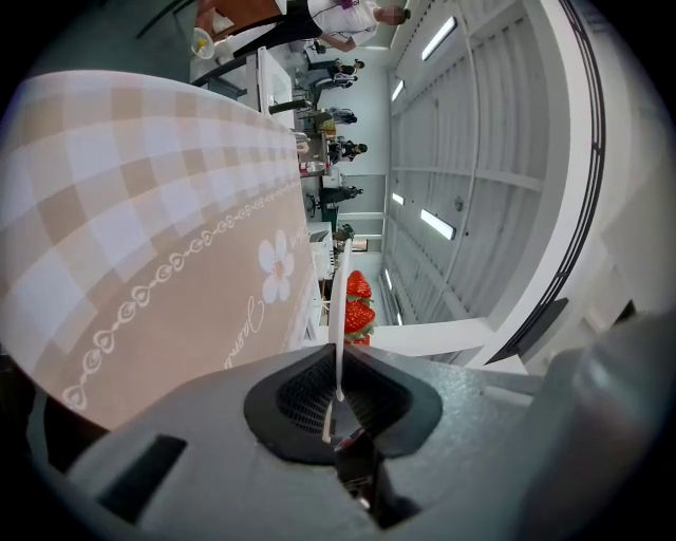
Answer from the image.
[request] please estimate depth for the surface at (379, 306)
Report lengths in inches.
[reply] 200.5
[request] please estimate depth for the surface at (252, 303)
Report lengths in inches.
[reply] 10.3
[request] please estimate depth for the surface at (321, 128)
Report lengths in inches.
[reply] 111.5
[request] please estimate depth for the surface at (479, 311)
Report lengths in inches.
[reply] 72.3
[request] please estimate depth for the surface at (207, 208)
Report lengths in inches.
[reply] 6.3
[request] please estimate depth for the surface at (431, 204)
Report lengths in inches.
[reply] 119.9
